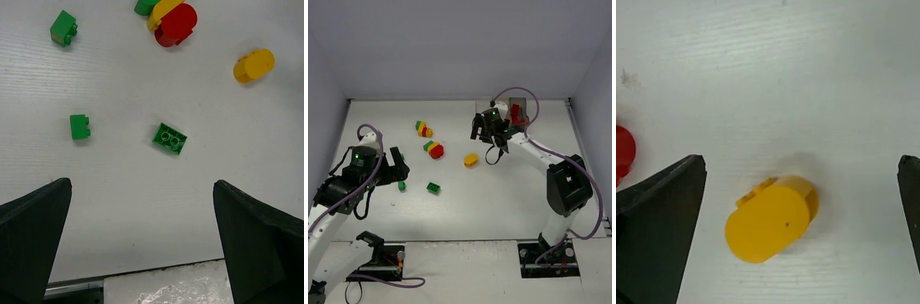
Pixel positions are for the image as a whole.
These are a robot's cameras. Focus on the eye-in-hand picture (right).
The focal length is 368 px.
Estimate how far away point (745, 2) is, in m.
0.265
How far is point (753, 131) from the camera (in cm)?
26.7
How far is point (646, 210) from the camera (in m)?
0.096
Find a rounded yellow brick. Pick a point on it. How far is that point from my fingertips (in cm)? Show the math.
Where the fingertips would meet: pixel (799, 164), depth ≈ 14.9 cm
Rounded yellow brick: pixel (771, 221), depth ≈ 23.4 cm
Ahead = object depth - fingertip depth = 23.4 - 14.9 = 8.5 cm
Right of the fingertips ≈ -1.8 cm
Down from the fingertips ≈ 4.9 cm
Total distance = √(ahead² + right² + down²) = √(8.5² + (-1.8)² + 4.9²) = 10.0 cm
